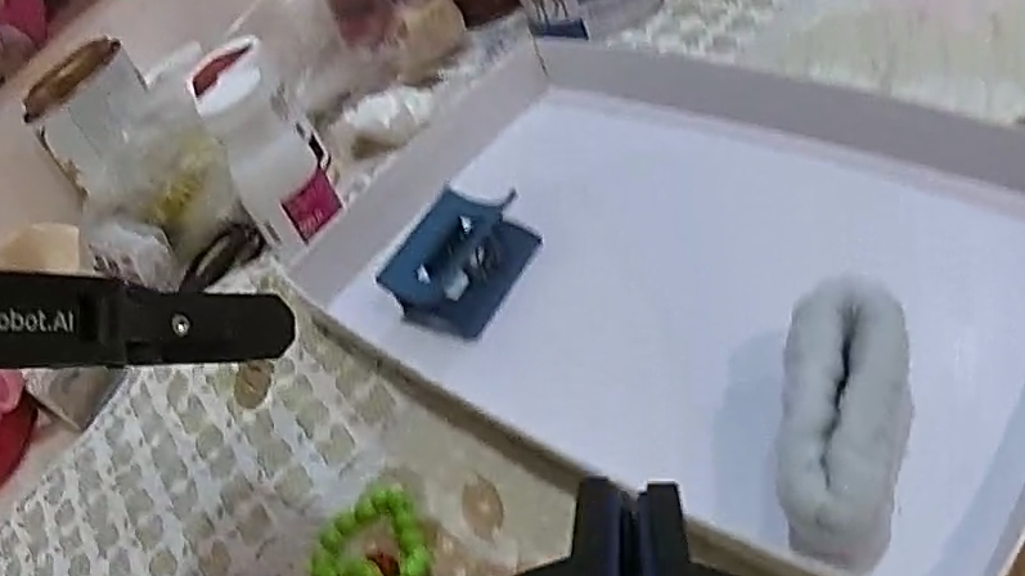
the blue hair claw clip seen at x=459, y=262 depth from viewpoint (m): 0.343
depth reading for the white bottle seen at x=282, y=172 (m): 0.390
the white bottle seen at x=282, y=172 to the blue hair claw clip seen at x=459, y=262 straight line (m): 0.129
